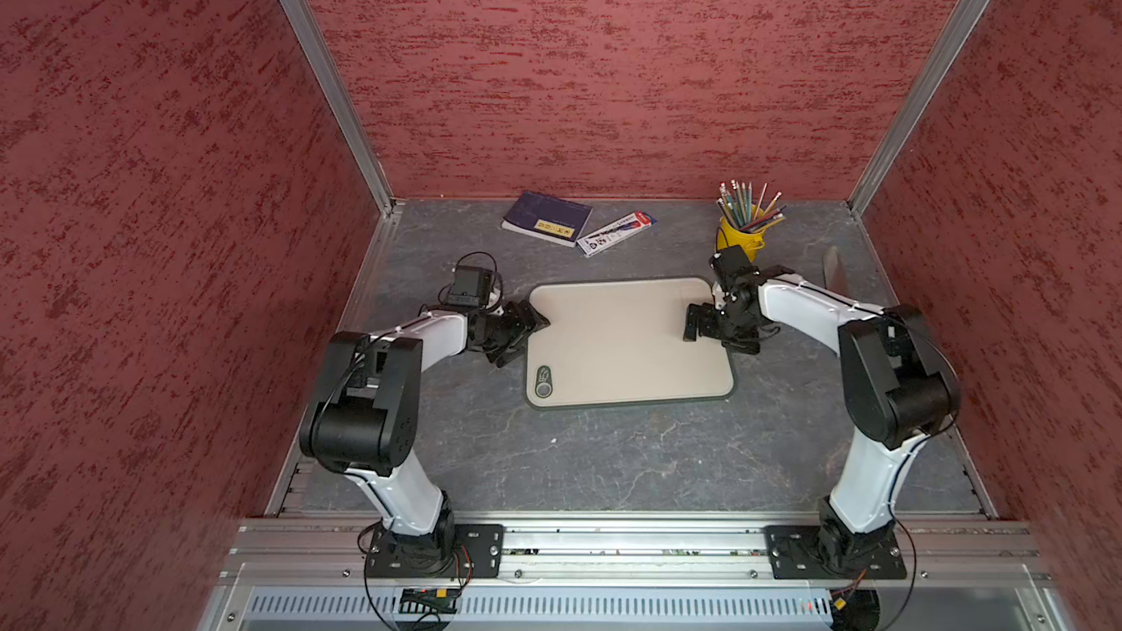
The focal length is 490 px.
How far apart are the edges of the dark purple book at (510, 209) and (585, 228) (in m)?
0.189
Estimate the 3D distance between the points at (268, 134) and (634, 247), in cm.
74.1
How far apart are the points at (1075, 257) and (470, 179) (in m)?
1.143
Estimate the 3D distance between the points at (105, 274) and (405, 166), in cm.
67.9
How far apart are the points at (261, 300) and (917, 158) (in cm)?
128.9
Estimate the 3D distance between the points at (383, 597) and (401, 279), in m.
0.584
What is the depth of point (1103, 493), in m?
0.661
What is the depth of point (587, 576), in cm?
74.6
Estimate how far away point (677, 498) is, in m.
0.808
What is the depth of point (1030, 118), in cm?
77.3
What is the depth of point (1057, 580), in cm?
73.1
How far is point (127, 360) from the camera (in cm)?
58.5
